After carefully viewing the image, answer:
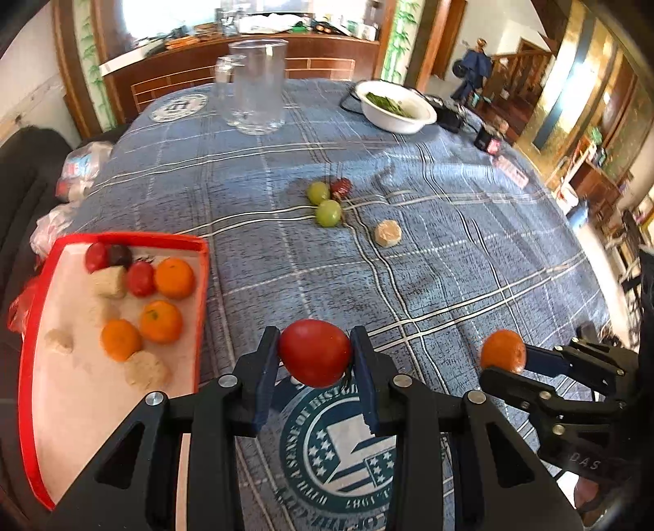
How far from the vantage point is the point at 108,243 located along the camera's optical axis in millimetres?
189

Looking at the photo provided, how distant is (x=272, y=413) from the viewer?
0.162 meters

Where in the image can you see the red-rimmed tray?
(196, 311)

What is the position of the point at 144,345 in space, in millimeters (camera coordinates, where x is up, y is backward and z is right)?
(-64, -168, -141)

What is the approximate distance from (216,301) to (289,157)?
21.4 cm

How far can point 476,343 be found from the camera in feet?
0.666

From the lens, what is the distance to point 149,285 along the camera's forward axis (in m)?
0.179

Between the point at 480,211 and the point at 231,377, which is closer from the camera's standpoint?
the point at 231,377

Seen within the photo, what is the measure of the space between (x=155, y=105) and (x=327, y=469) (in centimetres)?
68.5

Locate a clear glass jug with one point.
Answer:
(256, 88)

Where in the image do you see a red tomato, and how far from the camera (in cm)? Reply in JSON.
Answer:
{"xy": [316, 352], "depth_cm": 10.3}

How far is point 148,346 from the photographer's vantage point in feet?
0.554

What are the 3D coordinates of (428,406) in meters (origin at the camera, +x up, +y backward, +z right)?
(-0.043, -0.064, 0.035)

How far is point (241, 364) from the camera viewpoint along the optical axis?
0.090 metres

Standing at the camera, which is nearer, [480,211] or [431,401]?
[431,401]

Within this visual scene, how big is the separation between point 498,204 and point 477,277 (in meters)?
0.180

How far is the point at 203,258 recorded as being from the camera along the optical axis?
193 mm

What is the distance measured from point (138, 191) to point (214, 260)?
170 millimetres

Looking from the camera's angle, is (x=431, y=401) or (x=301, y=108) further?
(x=301, y=108)

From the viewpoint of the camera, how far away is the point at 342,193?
26.9 cm

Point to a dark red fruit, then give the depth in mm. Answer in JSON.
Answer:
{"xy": [341, 187], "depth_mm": 269}
